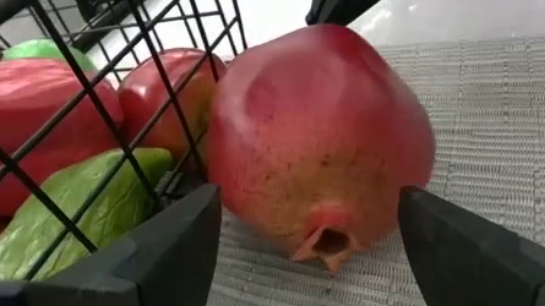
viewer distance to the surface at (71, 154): 0.163 meters
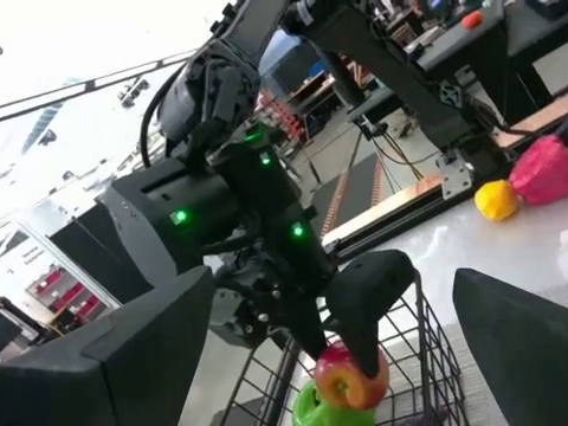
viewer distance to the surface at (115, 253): 4.963 meters
